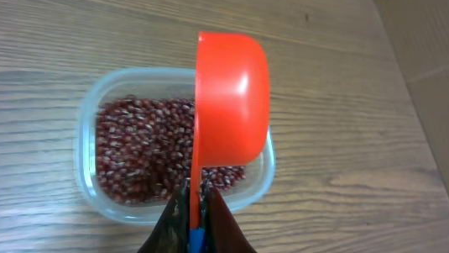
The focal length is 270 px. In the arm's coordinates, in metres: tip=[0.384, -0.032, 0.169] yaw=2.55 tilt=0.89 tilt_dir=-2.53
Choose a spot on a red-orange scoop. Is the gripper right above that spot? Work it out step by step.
Red-orange scoop: at (232, 72)
Where the gripper would land: (138, 204)
Error right in the picture ~ 0.004 m
Error up in the picture ~ 0.042 m
Picture right, in the arm's axes = (cos(yaw), sin(yaw)) = (cos(2.55), sin(2.55)) = (-0.830, 0.558)
Picture up, in the arm's axes = (-sin(yaw), cos(yaw)) = (-0.558, -0.830)
Move = error right * picture right + error up * picture up = 0.004 * (-0.830, 0.558) + 0.042 * (-0.558, -0.830) = (-0.027, -0.033) m
Goal = tip + move = (0.384, -0.032) + (-0.027, -0.033) = (0.357, -0.065) m
Distance to move = sqrt((-0.027)**2 + (-0.033)**2) = 0.043 m
Lined up (within 0.02 m)? 0.043 >= 0.02, so no
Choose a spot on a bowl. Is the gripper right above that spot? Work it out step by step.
Bowl: at (152, 81)
Where the gripper would land: (138, 204)
Error right in the picture ~ 0.003 m
Error up in the picture ~ 0.095 m
Picture right, in the arm's axes = (cos(yaw), sin(yaw)) = (cos(2.55), sin(2.55)) = (-0.830, 0.558)
Picture up, in the arm's axes = (-sin(yaw), cos(yaw)) = (-0.558, -0.830)
Move = error right * picture right + error up * picture up = 0.003 * (-0.830, 0.558) + 0.095 * (-0.558, -0.830) = (-0.056, -0.077) m
Goal = tip + move = (0.384, -0.032) + (-0.056, -0.077) = (0.328, -0.109) m
Distance to move = sqrt((-0.056)**2 + (-0.077)**2) = 0.095 m
Lined up (within 0.02 m)? 0.095 >= 0.02, so no
